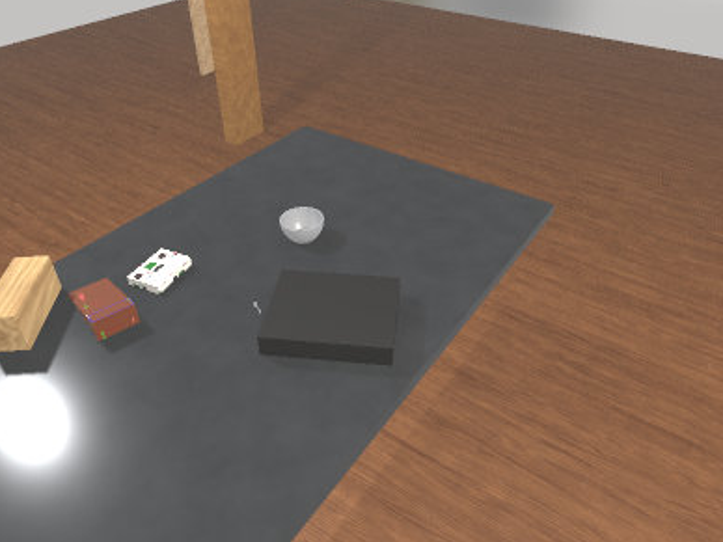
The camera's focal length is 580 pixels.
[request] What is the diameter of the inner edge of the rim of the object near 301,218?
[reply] 0.083 m
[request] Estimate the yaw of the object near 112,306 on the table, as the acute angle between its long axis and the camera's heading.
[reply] 40°
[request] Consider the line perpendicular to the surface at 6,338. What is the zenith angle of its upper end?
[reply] 90°
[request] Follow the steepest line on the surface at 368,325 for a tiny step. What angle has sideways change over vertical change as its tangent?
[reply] 90°
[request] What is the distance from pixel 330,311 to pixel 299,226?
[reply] 0.311 m
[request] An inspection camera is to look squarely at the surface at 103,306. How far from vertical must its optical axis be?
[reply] 14°
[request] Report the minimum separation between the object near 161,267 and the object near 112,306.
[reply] 0.025 m
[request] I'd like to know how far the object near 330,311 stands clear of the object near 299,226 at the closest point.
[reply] 0.116 m
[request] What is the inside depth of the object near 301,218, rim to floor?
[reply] 0.040 m
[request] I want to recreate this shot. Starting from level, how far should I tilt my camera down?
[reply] 39°
